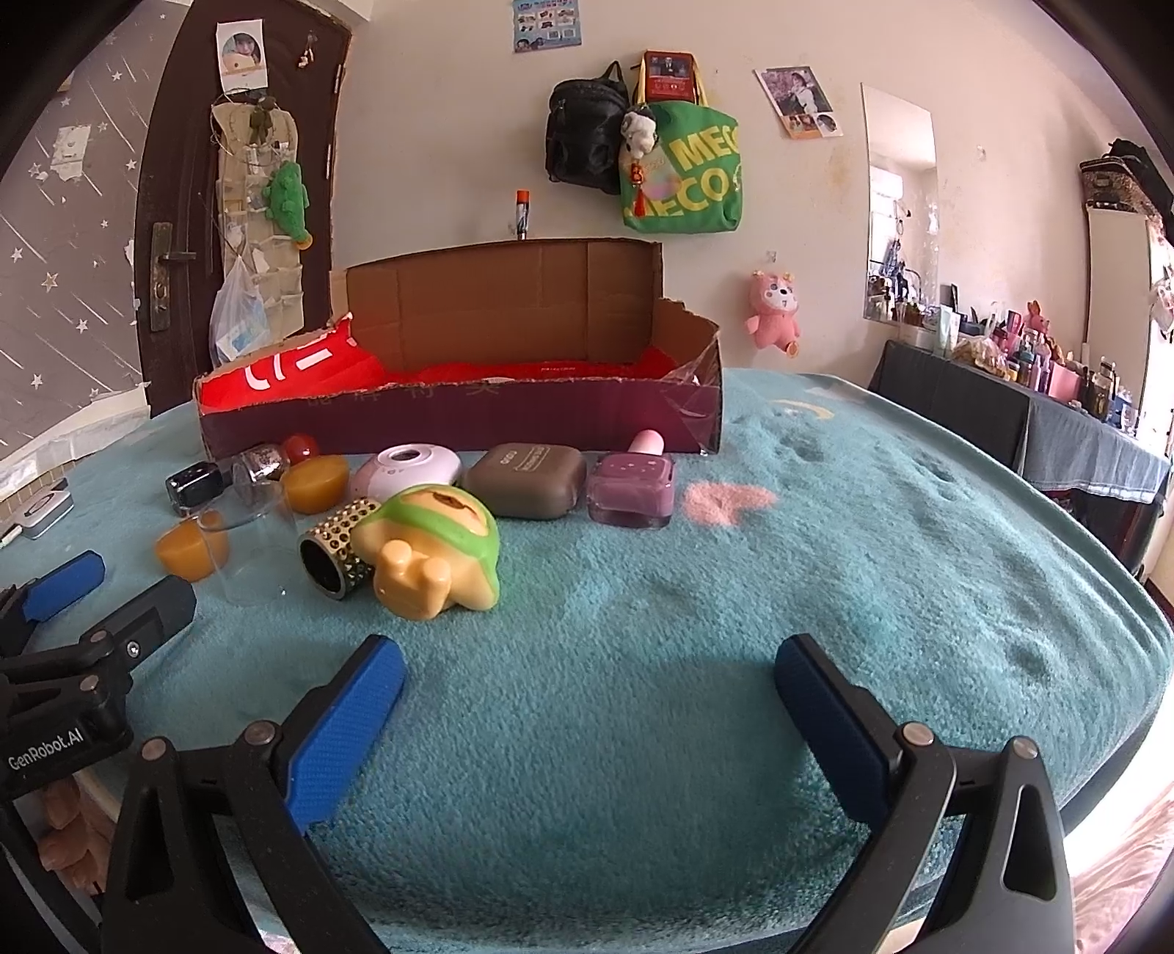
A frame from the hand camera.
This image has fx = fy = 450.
Please state whether the box at 536,299 is down or up from the purple bottle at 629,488 in the image frame.
A: down
B: up
B
The box at 536,299: which way does the green-and-yellow toy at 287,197 have to move to get there, right or left?
A: left
B: right
B
Would a person carrying the green-and-yellow toy over to the purple bottle have to move it toward the right or the left side of the photo?
A: left
B: right
B
In the photo, does the green-and-yellow toy lie right or left of the brown case at 527,481?
A: right
B: left
B
Is the gripper opening of 26 mm too narrow to fit around the brown case at 527,481?
A: No
B: Yes
B
